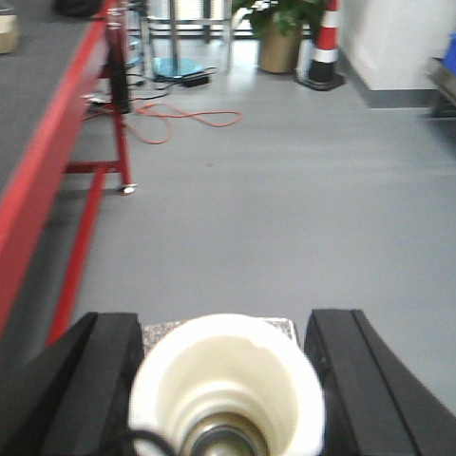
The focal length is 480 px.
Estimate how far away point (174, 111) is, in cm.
274.7
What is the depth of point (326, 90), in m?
2.980
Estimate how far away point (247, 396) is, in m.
0.129
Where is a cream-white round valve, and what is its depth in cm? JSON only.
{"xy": [225, 385], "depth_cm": 13.0}
